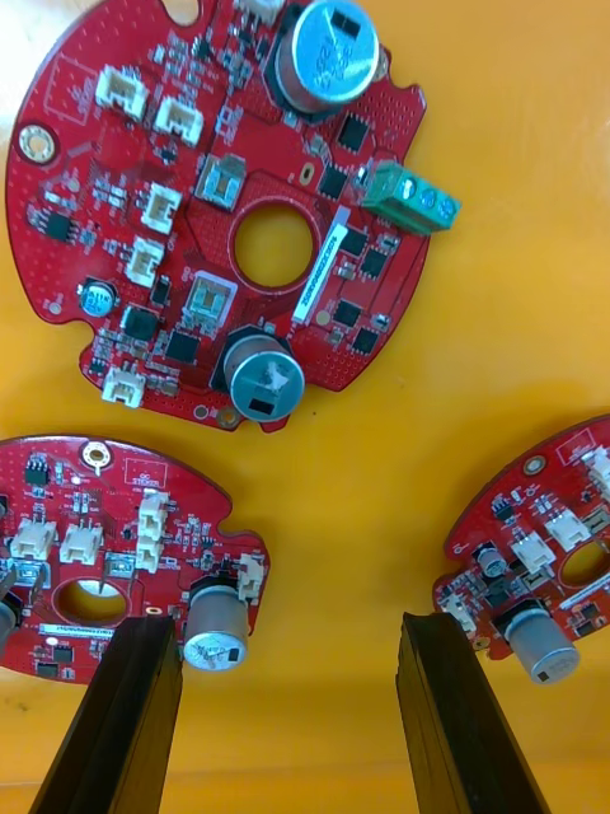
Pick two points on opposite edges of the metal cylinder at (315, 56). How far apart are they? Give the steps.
Real span ≈ 1.9 cm
Endpoints: (276, 56), (379, 56)
Span in the image = 379 − 276 = 103 px
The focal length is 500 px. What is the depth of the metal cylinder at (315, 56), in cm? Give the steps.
Depth = focal length × real span ÷ span in the image = 500 × 1.9 ÷ 103 = 9.2 cm
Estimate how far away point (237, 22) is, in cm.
9.4
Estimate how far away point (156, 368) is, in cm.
11.5
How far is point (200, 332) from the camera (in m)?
0.12
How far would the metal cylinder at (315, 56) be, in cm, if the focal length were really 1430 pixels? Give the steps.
Depth = focal length × real span ÷ span in the image = 1430 × 1.9 ÷ 103 = 26.4 cm
